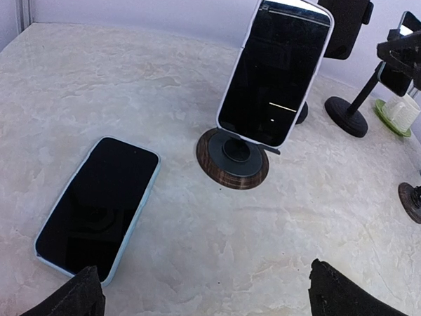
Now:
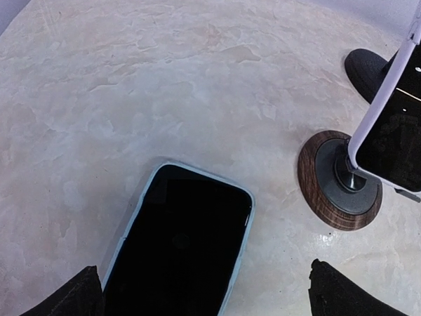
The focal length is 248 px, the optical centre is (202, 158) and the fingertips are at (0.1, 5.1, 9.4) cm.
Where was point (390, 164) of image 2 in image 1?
[247, 125]
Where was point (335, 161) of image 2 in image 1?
[224, 142]
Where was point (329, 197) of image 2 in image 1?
[217, 163]
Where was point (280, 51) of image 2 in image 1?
[196, 80]
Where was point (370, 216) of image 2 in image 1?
[255, 181]
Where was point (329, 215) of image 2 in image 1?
[217, 175]
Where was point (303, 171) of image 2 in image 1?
[199, 148]
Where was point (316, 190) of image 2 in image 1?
[207, 159]
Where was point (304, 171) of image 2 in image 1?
[200, 148]
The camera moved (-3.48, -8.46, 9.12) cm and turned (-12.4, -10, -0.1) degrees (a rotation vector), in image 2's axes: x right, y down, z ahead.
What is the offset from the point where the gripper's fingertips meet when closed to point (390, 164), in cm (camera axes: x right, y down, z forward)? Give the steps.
In image 1: (247, 125)
Lens distortion: noticeable, but triangulation still works here
Without the rotation = (247, 125) rotated by (12.4, 10, 0.1) degrees = (298, 65)
Disparity in y = 65 - 164 = -99 px
Pixels from centre = 65 - 158 = -93 px
Depth = (focal length × move down - pixels from centre × move ahead) / disparity = (248 × (-8.46) - (-93) × 9.12) / (-99) = (-2098.08 - (-848.16)) / (-99) = -1249.92 / (-99) = 12.6 cm
Right of the camera ≈ 11.9 cm
Down from the camera ≈ 0.4 cm
Offset = (right, down, depth) - fingertips = (11.9, 0.4, 12.6) - (0.1, 5.1, 9.4) = (11.8, -4.7, 3.2) cm
Between the fingers? no
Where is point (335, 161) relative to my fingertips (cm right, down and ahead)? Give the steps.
In image 1: (224, 142)
Lens distortion: noticeable, but triangulation still works here
Without the rotation = (224, 142) rotated by (12.4, 10, 0.1) degrees = (271, 85)
Disparity in y = 85 - 161 = -76 px
Pixels from centre = 85 - 158 = -73 px
Depth = (focal length × move down - pixels from centre × move ahead) / disparity = (248 × (-8.46) - (-73) × 9.12) / (-76) = (-2098.08 - (-665.76)) / (-76) = -1432.32 / (-76) = 18.8 cm
Right of the camera ≈ 11.1 cm
Down from the camera ≈ 0.2 cm
Offset = (right, down, depth) - fingertips = (11.1, 0.2, 18.8) - (0.1, 5.1, 9.4) = (11.0, -4.9, 9.4) cm
Between the fingers? no
